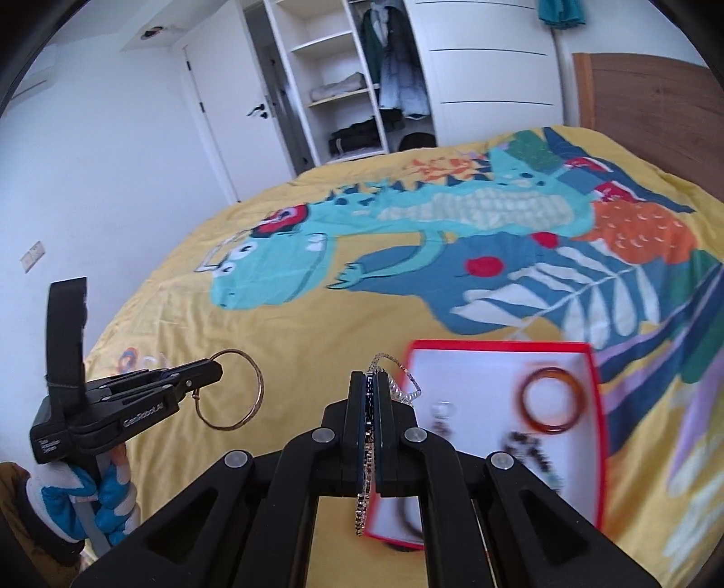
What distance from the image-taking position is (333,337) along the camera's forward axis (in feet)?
1.245

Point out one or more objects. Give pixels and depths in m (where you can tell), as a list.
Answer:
- open wardrobe (344, 91): 1.171 m
- sparkly chain bracelet (405, 378)
- box (498, 347): 0.270 m
- wooden headboard (656, 104)
- amber bangle (550, 400)

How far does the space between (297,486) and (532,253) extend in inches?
18.06

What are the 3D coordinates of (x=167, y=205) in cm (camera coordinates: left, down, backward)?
(148.1, -75.8, -155.6)

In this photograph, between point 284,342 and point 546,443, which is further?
point 284,342

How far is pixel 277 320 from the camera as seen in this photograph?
1.426 ft

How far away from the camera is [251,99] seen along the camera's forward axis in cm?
133.7

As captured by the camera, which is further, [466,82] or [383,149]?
[383,149]

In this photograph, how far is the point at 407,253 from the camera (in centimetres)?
47.6

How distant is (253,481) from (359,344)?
297 millimetres

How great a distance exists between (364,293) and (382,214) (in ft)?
0.906

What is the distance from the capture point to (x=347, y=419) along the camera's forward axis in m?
0.091

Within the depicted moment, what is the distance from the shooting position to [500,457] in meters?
0.065

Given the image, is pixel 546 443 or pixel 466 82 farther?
pixel 466 82

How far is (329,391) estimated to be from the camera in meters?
0.319

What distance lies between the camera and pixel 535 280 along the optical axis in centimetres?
33.9

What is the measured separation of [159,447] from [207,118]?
2.458 meters

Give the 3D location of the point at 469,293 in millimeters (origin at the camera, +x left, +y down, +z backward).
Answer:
(-139, -20, -369)
